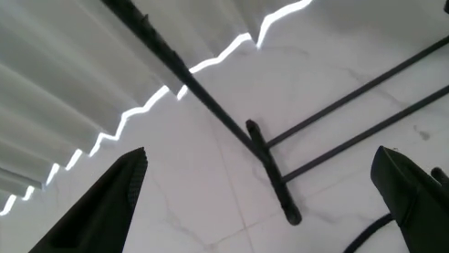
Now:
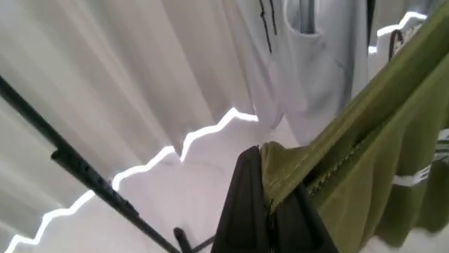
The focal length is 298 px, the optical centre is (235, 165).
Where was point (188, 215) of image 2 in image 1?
[263, 107]
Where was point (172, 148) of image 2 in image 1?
[247, 35]
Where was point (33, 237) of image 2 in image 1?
[114, 134]
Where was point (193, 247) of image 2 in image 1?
[266, 140]
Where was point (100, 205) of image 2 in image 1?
[173, 102]
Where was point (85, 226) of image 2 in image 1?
[159, 123]
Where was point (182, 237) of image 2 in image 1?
[255, 131]
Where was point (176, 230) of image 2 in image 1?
[249, 123]
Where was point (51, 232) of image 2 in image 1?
[129, 129]
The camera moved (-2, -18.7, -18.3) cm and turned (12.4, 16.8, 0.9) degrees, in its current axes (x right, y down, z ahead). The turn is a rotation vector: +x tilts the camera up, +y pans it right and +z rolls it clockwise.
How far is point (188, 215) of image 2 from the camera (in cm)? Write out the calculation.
In image 1: (263, 107)
Lens distortion: small
Without the rotation = (263, 107) rotated by (-12.4, -16.8, -0.9) degrees = (174, 173)
Disparity in y = 173 − 215 = -42 px
Pixels from centre = 173 − 165 = 8 px
Depth = (focal length × move down − pixels from centre × move ahead) ÷ disparity = (298 × (-18.7) − 8 × (-18.3)) ÷ (-42) = (-5572.6 − (-146.4)) ÷ (-42) = -5426.2 ÷ (-42) = 129.2 cm
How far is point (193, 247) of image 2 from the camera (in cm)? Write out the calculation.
In image 1: (266, 140)
Lens distortion: small
Without the rotation = (266, 140) rotated by (-12.4, -16.8, -0.9) degrees = (178, 206)
Disparity in y = 206 − 247 = -41 px
Pixels from centre = 206 − 165 = 41 px
Depth = (focal length × move down − pixels from centre × move ahead) ÷ disparity = (298 × (-18.7) − 41 × (-18.3)) ÷ (-41) = (-5572.6 − (-750.3)) ÷ (-41) = -4822.3 ÷ (-41) = 117.6 cm
